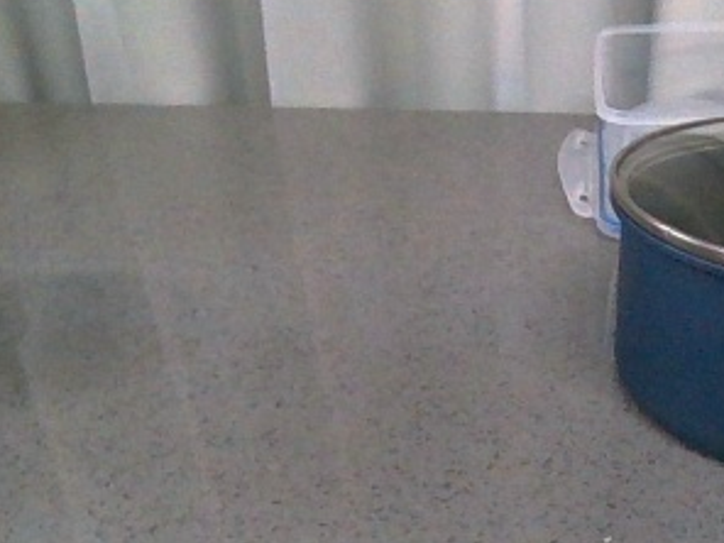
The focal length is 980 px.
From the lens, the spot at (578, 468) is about 363 mm away.
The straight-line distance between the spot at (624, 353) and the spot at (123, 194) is 385 mm.
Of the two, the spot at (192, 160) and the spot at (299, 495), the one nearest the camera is the spot at (299, 495).
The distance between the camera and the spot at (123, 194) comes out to 668 mm.
